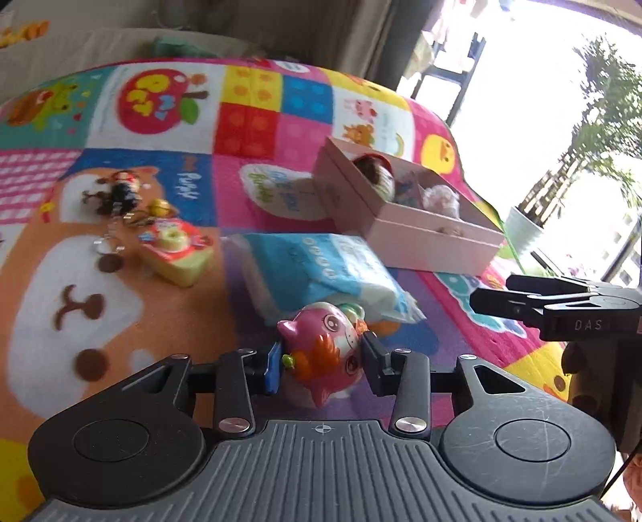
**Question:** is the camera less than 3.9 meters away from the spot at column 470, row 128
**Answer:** Yes

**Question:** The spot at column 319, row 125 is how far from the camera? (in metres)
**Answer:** 0.478 meters

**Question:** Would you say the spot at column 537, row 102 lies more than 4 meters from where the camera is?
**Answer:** No

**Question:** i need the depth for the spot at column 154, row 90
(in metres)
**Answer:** 0.348 meters

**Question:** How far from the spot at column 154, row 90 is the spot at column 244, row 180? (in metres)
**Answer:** 0.226 meters

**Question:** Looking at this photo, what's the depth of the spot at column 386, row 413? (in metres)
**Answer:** 0.169 meters

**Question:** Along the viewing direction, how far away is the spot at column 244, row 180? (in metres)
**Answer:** 0.357 meters

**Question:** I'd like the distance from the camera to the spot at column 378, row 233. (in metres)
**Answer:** 0.269 meters

